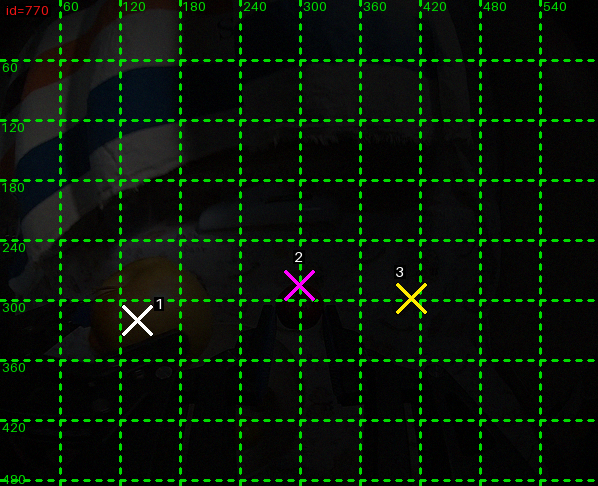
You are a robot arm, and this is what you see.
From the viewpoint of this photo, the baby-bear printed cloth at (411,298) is 8.8 in away.
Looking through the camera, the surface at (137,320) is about 3.8 in away.
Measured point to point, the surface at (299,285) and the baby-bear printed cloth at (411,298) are 6.4 in apart.
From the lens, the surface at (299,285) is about 4.8 in away.
